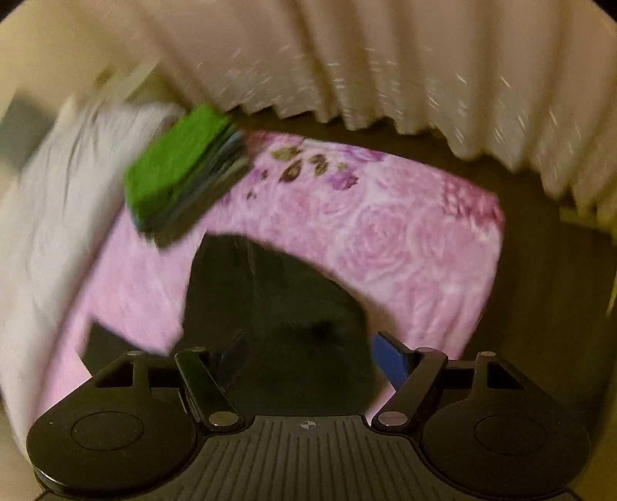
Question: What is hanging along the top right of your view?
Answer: A pale curtain

Question: closer one? pixel (157, 171) / the curtain at (386, 58)
Answer: Pixel (157, 171).

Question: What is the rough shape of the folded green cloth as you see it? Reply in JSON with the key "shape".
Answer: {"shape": "rectangular"}

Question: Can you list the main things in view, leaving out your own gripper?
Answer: Curtain, stack of folded cloths, dark garment, pink floral bedding, pale fabric, floor

